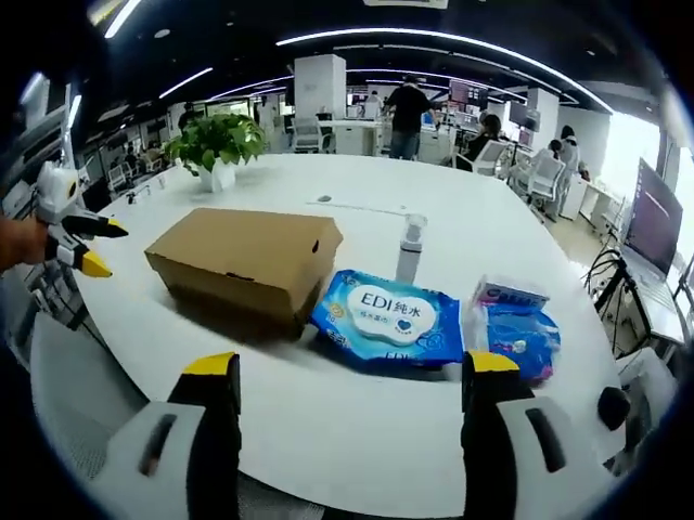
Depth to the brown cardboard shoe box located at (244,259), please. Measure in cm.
25.7 cm
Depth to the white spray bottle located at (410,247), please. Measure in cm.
28.6 cm
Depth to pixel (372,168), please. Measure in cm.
88.1 cm
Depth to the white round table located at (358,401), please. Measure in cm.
21.0 cm
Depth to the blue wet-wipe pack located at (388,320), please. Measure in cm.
25.8 cm
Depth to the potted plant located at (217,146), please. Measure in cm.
61.5 cm
